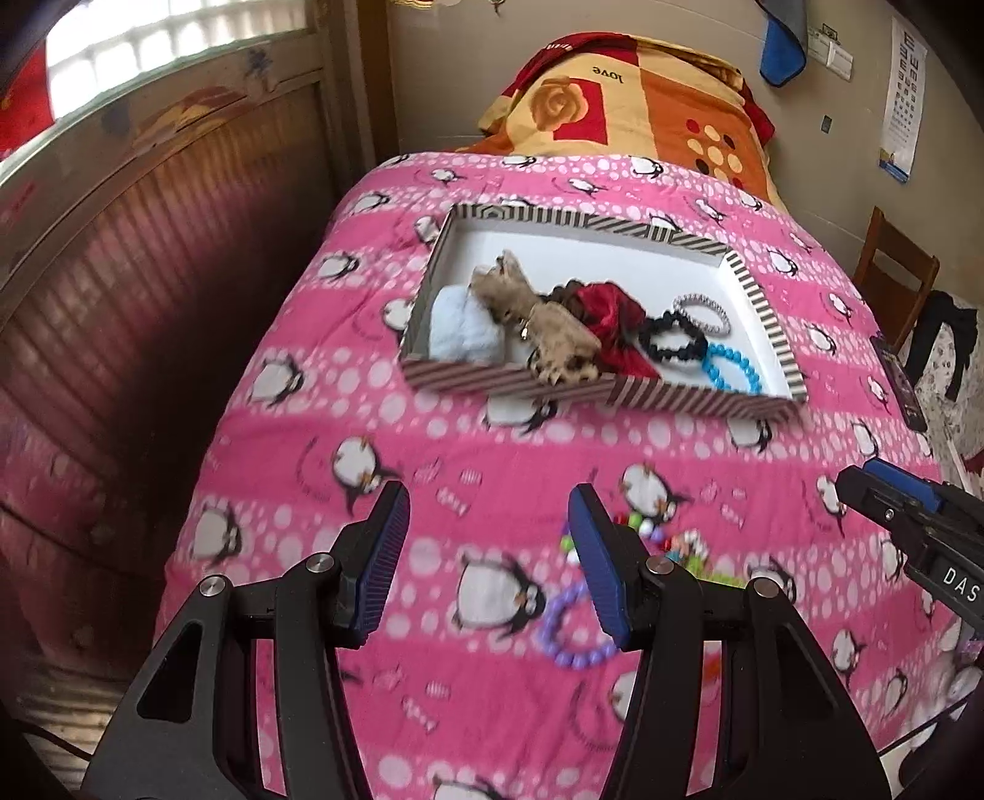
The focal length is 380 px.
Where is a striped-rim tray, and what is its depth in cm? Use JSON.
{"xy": [695, 402], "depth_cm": 24.6}
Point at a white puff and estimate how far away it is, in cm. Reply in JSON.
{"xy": [459, 330], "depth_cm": 24.5}
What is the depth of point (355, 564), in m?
0.077
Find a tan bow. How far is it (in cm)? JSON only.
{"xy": [542, 320], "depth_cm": 24.7}
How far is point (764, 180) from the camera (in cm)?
46.6
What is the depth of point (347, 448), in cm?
24.3
